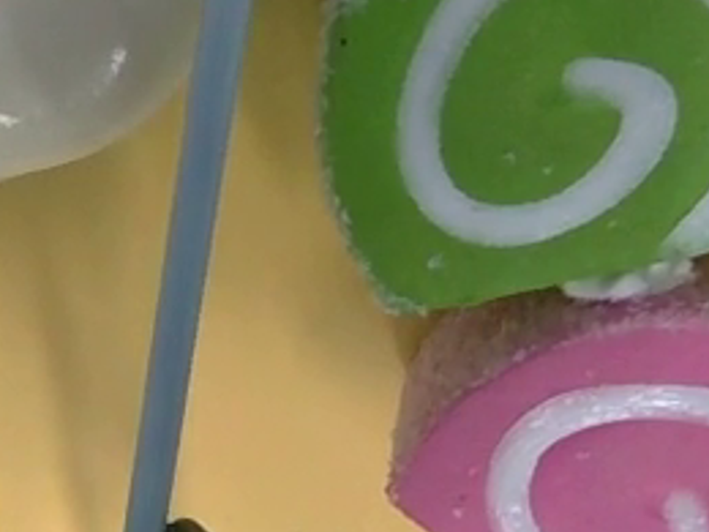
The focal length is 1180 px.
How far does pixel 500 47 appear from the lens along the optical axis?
13.2 cm

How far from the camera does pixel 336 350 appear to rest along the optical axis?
18.3cm

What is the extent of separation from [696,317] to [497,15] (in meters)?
0.040

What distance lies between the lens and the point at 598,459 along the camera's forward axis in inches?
5.80

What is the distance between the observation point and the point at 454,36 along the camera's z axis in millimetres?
132

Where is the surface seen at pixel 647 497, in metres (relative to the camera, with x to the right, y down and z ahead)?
(0.033, 0.028, 0.149)

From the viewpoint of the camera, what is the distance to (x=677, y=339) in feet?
0.463

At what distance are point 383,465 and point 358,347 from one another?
20 mm

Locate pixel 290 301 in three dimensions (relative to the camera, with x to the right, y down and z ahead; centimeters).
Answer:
(-1.0, 0.5, 18.1)

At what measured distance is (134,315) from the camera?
18.4 centimetres

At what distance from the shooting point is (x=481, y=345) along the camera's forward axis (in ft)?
0.502

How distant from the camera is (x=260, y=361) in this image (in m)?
0.185

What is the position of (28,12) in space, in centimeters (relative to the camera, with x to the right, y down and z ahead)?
(-3.9, -3.1, 14.1)

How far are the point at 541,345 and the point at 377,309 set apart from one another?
1.57 inches

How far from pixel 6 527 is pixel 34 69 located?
0.094 m

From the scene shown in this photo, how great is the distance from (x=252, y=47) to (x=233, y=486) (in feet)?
0.234

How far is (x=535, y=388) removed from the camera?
5.72 inches
